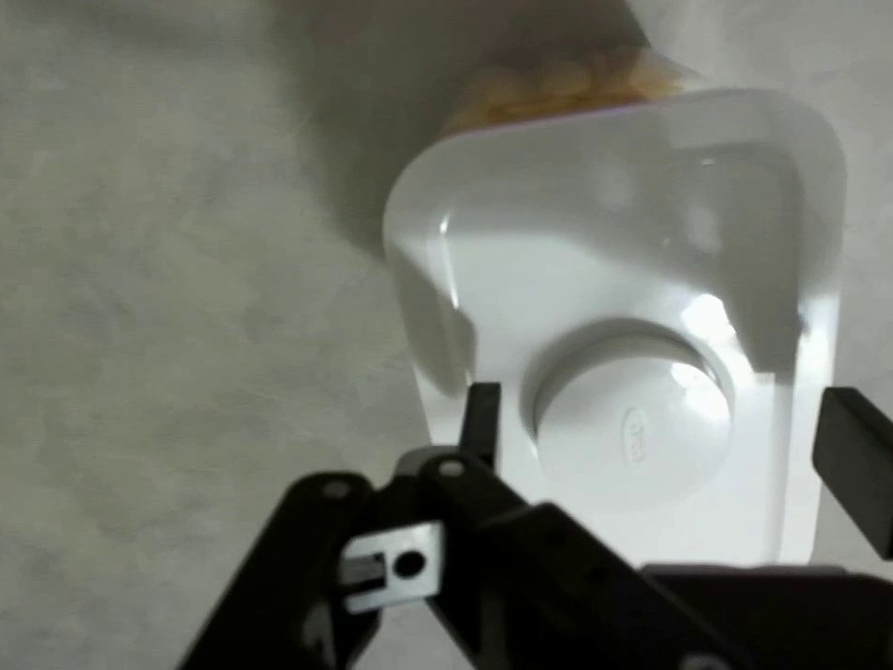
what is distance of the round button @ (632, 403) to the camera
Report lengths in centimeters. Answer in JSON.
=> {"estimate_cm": 18.3}
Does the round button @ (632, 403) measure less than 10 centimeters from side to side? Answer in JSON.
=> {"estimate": true}
